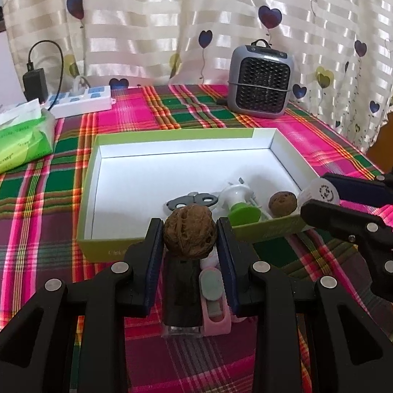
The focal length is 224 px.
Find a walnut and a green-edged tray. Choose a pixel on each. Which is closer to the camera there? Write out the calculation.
Walnut: pixel (189, 234), depth ≈ 10.3 cm
Green-edged tray: pixel (102, 249), depth ≈ 15.0 cm
Depths: 10.3 < 15.0
Closer: walnut
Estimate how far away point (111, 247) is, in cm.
15.0
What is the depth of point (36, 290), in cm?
13.2
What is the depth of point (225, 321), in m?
0.119
